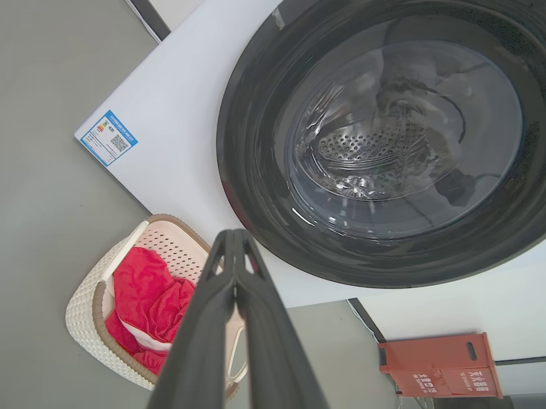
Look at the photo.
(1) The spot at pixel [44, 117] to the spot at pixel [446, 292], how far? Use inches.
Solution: 72.6 in
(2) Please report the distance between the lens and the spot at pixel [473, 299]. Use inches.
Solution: 61.5 in
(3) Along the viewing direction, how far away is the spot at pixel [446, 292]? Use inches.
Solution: 61.6 in
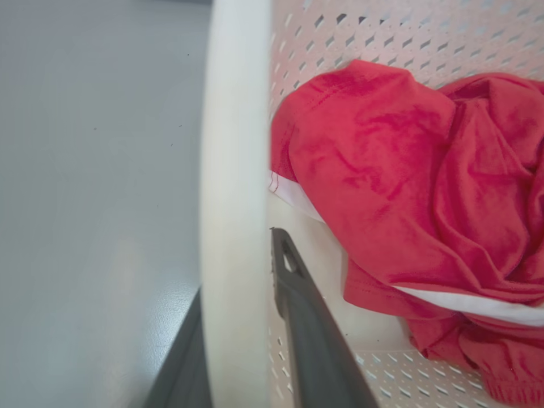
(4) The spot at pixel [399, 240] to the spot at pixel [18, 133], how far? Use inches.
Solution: 11.0 in
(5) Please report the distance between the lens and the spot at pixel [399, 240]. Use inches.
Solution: 7.4 in
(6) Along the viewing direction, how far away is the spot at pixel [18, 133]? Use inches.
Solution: 7.6 in
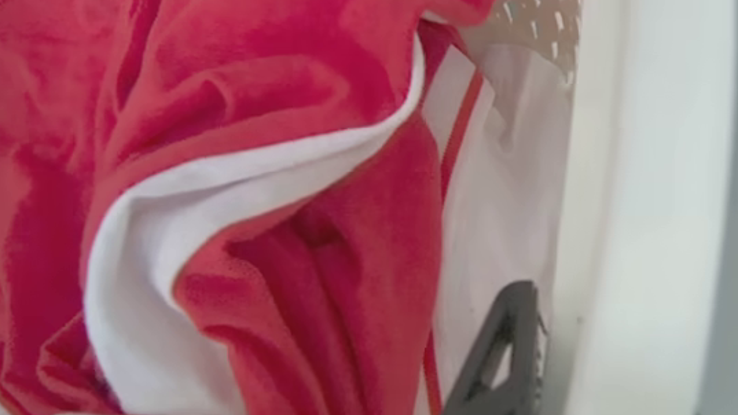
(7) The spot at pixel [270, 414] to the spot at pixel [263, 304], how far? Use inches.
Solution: 0.9 in
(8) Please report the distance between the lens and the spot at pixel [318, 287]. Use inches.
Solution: 6.0 in
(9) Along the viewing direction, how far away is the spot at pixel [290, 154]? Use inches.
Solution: 5.2 in
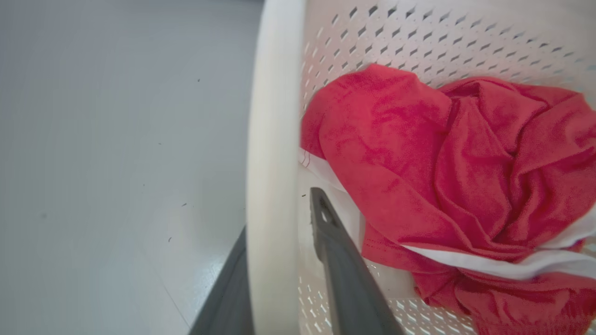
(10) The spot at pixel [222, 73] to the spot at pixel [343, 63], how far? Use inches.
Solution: 4.7 in
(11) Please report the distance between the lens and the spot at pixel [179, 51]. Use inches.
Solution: 8.8 in
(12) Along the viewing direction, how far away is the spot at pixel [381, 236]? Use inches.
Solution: 7.4 in
